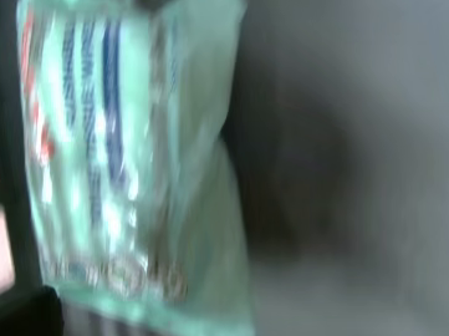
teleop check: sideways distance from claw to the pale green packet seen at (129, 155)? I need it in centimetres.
Left by 3.9 centimetres
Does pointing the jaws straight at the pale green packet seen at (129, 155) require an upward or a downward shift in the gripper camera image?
Up
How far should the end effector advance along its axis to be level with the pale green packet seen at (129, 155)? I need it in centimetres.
3.6 centimetres
